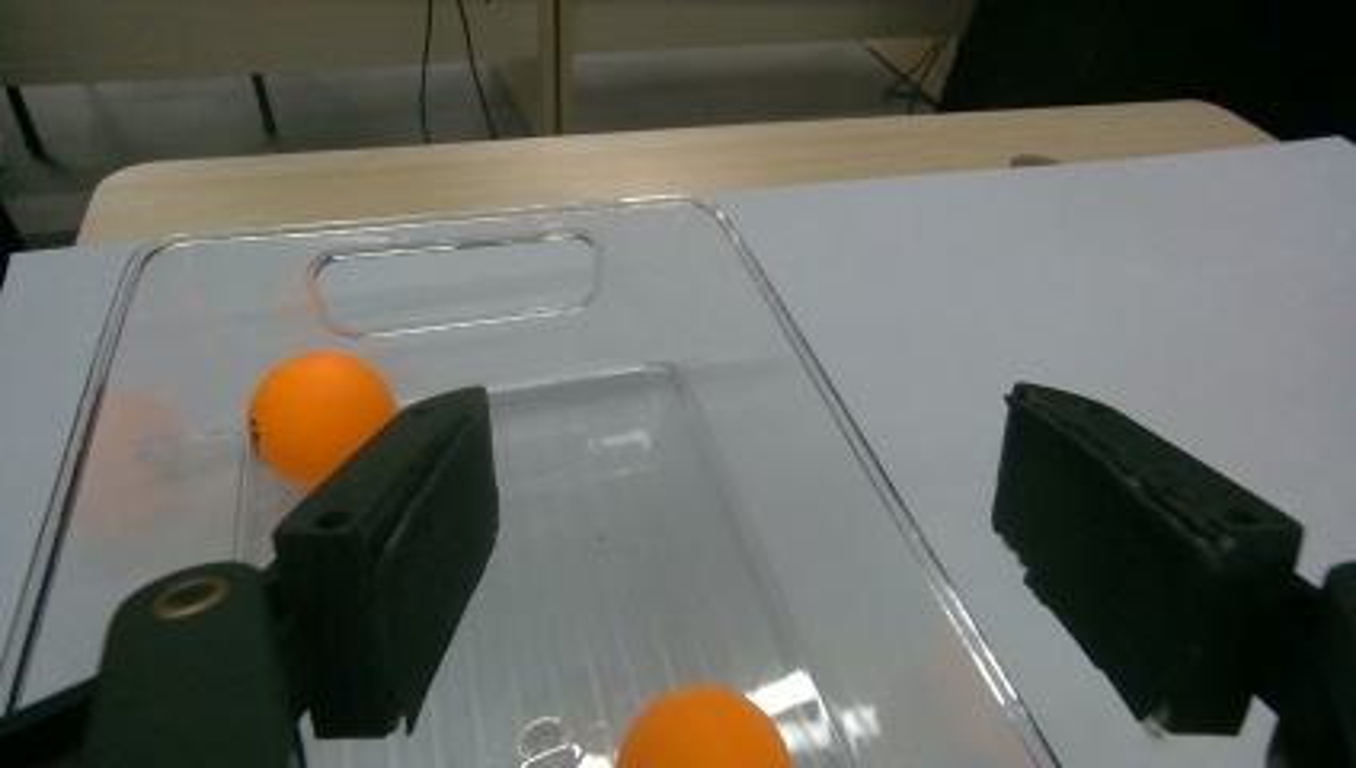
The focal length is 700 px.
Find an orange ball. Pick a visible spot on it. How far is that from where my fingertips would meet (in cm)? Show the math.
Where the fingertips would meet: at (737, 430), depth: about 11.4 cm
Orange ball: at (321, 404), depth: about 19.5 cm
Forward = object depth - fingertip depth = 19.5 - 11.4 = 8.1 cm
Right of the fingertips: about -11.0 cm
Down from the fingertips: about -0.2 cm
Total distance = sqrt(forward^2 + right^2 + down^2) = sqrt(8.1^2 + (-11.0)^2 + (-0.2)^2) = 13.7 cm
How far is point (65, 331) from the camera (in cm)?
25.6
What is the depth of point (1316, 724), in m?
0.058
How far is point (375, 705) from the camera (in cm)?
6.7
